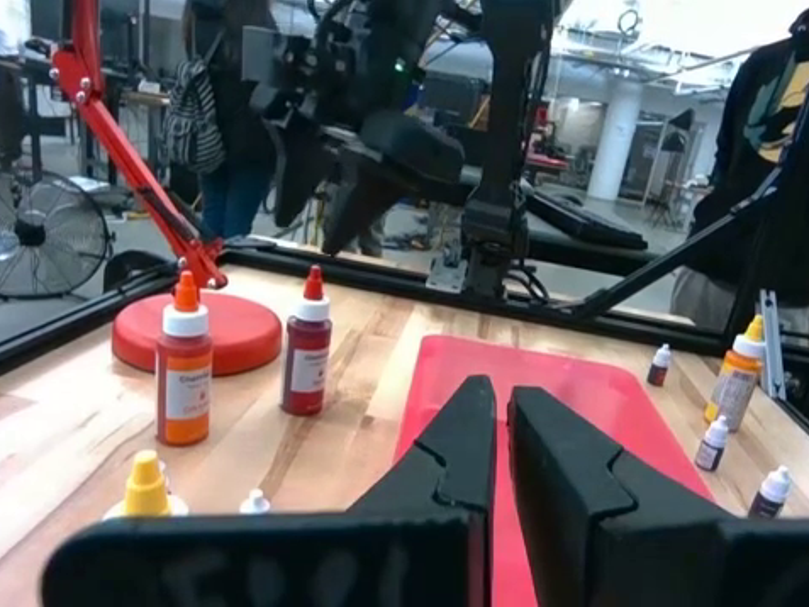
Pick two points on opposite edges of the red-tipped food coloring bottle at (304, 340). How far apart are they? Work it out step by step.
True size: about 3.2 cm
Edges: (287, 339), (330, 342)
Size in pixels = sqrt((330 - 287)^2 + (342 - 339)^2) = 43 px
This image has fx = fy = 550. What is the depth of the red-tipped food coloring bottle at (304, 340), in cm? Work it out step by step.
Depth = focal length * true size / size in pixels = 550 * 3.2 / 43 = 40.9 cm
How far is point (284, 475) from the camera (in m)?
0.369
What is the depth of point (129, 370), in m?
0.462
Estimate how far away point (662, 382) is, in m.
0.646
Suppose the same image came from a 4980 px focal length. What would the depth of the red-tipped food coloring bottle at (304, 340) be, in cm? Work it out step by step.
Depth = focal length * true size / size in pixels = 4980 * 3.2 / 43 = 370.6 cm
